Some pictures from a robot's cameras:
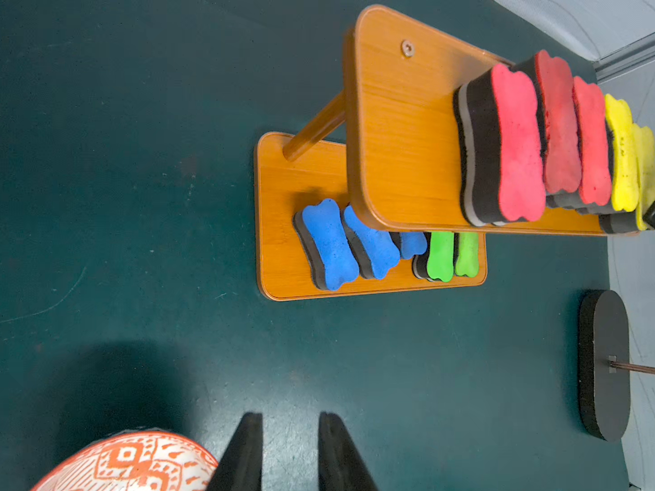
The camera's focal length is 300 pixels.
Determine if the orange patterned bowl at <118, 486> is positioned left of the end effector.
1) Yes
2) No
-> 1)
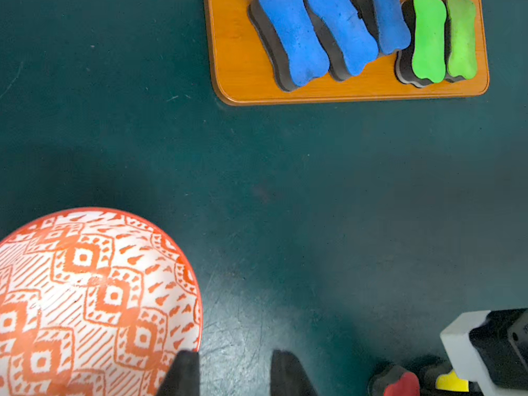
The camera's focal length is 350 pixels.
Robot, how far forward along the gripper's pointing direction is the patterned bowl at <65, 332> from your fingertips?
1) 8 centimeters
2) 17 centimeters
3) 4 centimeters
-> 1)
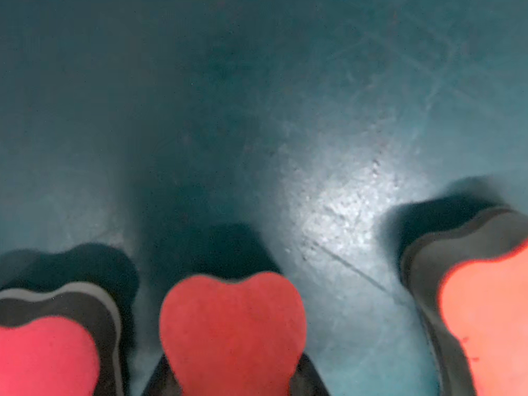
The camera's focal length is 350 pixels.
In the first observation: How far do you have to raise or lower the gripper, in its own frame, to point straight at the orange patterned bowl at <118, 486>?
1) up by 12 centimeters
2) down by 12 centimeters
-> 2)
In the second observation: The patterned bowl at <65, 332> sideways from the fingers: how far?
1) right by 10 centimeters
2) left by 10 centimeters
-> 2)
